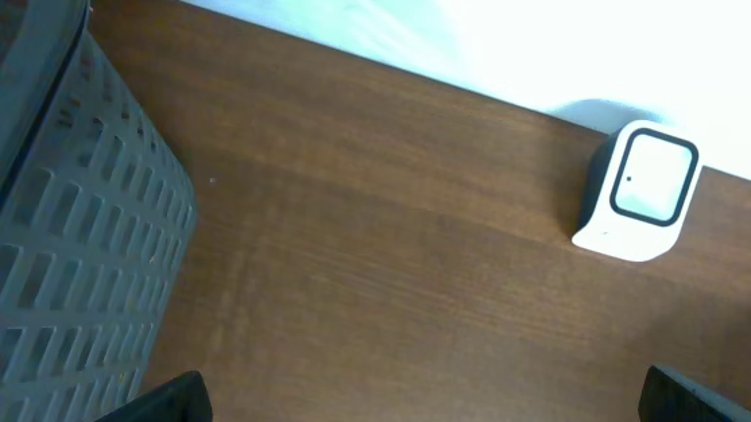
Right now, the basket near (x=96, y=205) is 25.2 centimeters from the gripper tips.
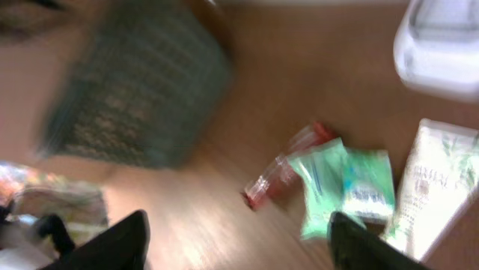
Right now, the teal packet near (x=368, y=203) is 22.2 centimeters from the gripper tips.
